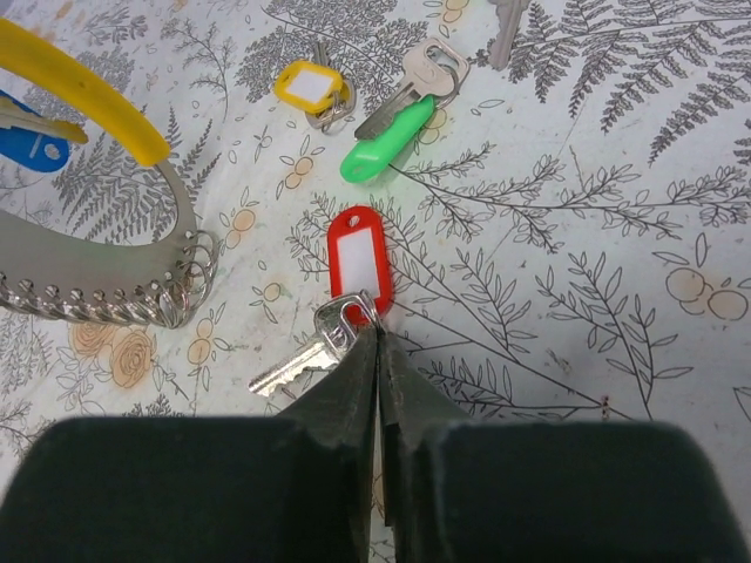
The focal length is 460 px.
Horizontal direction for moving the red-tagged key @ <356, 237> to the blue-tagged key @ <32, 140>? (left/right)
Left
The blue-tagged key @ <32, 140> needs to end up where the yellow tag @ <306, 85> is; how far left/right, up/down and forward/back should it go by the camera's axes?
0.099 m right, then 0.037 m up, then 0.037 m forward
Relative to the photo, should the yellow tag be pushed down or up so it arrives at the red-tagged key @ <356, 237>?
Down
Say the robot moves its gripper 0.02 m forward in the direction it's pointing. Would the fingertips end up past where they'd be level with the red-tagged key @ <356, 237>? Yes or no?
No
